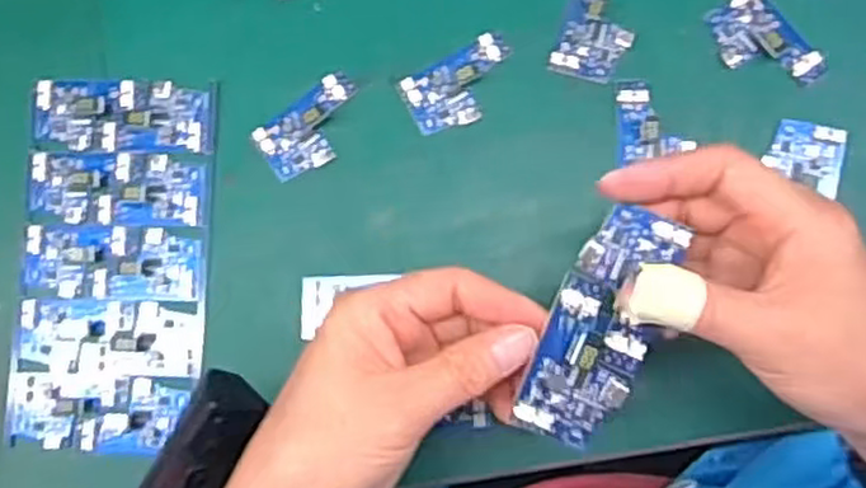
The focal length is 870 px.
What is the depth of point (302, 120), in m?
0.442
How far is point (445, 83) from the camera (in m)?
0.439
